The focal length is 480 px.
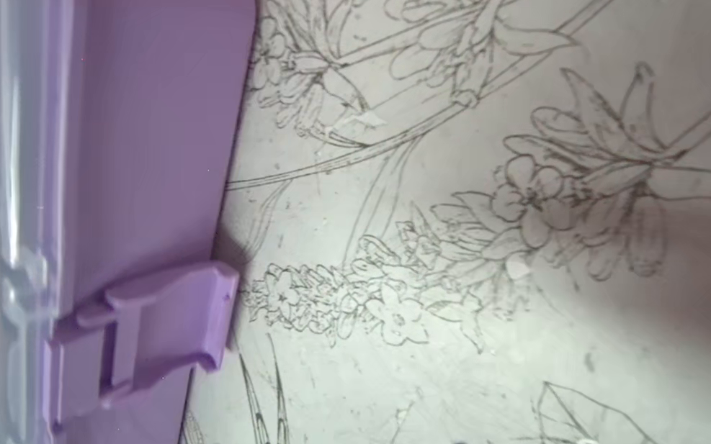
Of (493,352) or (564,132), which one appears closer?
(564,132)

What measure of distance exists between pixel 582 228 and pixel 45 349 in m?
0.152

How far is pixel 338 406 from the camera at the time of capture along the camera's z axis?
0.184 meters

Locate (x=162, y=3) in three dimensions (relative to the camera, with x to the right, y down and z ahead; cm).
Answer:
(-5.6, -5.9, 13.5)

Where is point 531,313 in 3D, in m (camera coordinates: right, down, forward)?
(0.047, 0.023, 0.135)

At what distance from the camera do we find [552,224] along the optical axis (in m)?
0.127

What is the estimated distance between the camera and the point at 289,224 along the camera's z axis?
0.588ft

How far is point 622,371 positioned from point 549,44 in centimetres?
7.7

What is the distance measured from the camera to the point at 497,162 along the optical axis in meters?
0.131

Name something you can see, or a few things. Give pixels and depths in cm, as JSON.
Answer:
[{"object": "latch", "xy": [163, 329], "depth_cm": 18.1}]

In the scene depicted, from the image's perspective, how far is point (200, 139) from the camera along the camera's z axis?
0.552 ft

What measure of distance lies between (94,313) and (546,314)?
0.442 ft

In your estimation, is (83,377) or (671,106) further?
(83,377)

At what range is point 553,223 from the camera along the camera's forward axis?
0.127 metres

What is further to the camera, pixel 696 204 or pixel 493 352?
pixel 493 352

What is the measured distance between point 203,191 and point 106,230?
4.0 centimetres

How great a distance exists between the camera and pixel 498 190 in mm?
133

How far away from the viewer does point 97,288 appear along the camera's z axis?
153 mm
